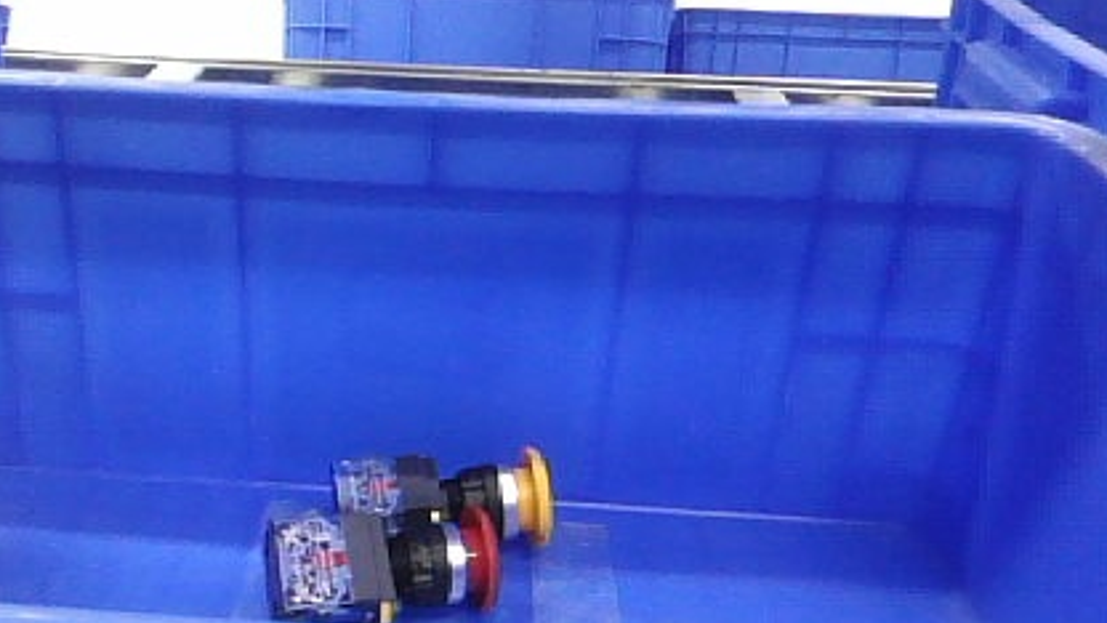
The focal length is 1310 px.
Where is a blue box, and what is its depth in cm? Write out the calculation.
Position in the image: (360, 6)
Endpoints: (286, 2), (669, 17)
Span in the image = √((669 − 286)² + (17 − 2)²) = 383 px
Physical span ≈ 41.2 cm
Distance = focal length × physical span / span in the image = 1310 × 41.2 / 383 = 140.9 cm
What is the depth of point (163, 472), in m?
0.530
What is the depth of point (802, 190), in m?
0.451
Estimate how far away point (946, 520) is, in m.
0.493
